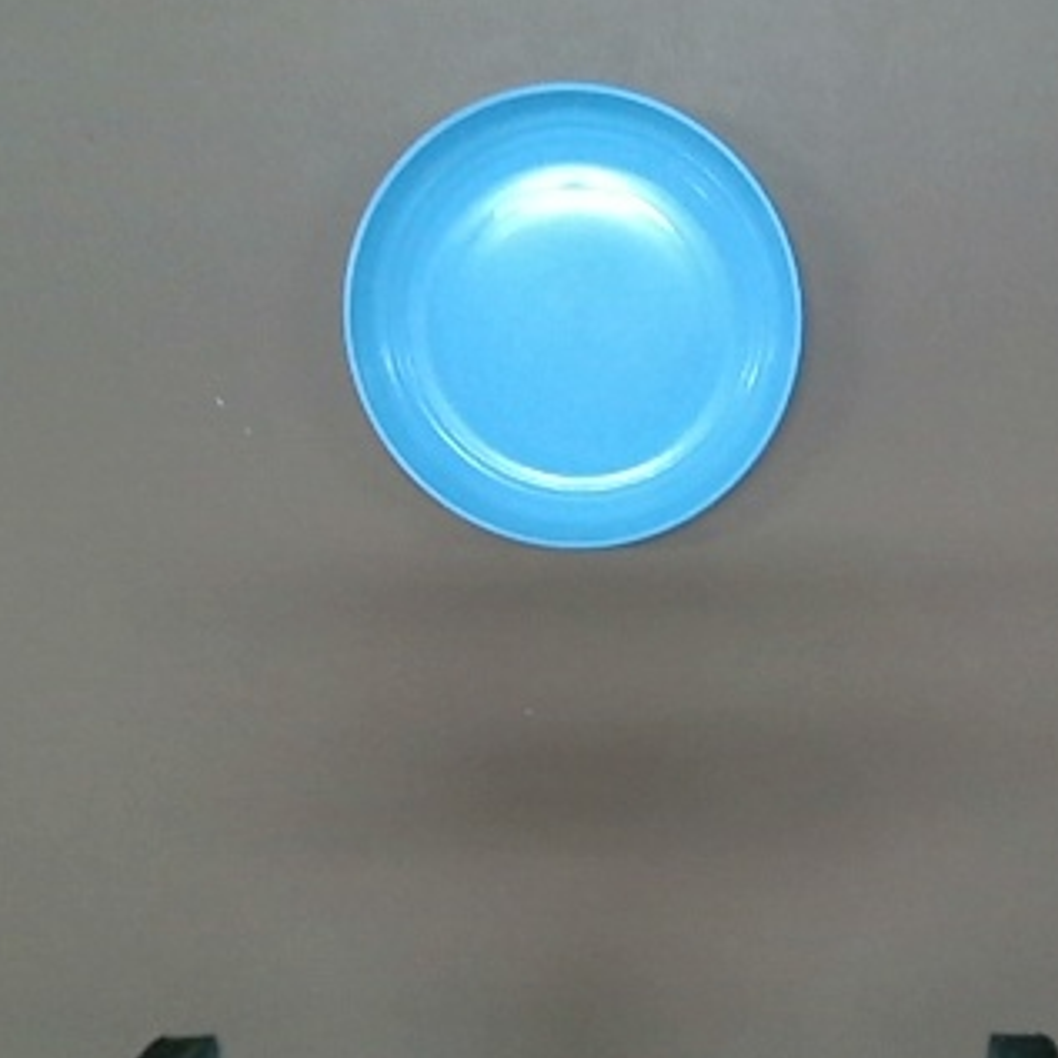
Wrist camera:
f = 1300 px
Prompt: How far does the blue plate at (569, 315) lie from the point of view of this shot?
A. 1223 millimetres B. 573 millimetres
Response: B

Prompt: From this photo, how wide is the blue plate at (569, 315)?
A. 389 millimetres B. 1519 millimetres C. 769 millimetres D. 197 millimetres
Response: D

